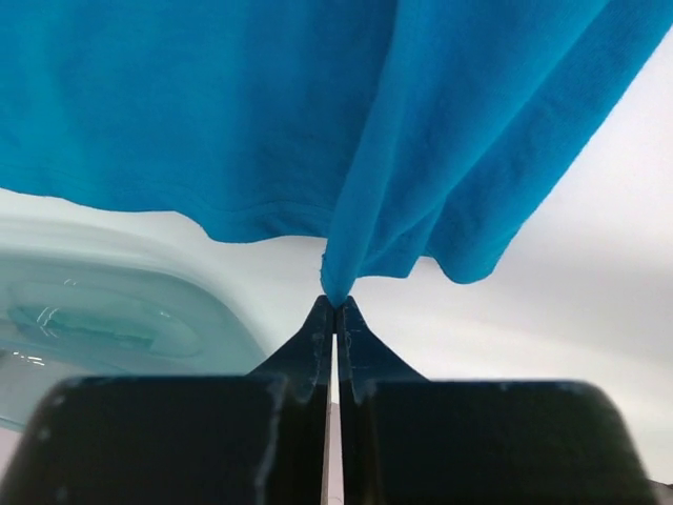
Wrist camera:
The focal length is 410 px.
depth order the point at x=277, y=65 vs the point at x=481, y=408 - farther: the point at x=277, y=65
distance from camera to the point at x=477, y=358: 25.1 cm
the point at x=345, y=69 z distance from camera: 12.4 cm
